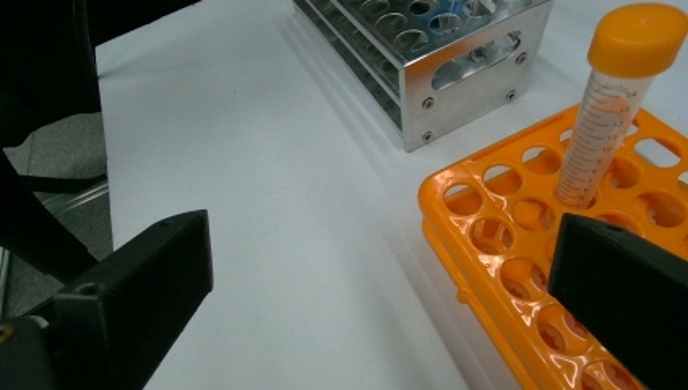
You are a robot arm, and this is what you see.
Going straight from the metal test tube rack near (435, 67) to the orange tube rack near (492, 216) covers 9.4 centimetres.
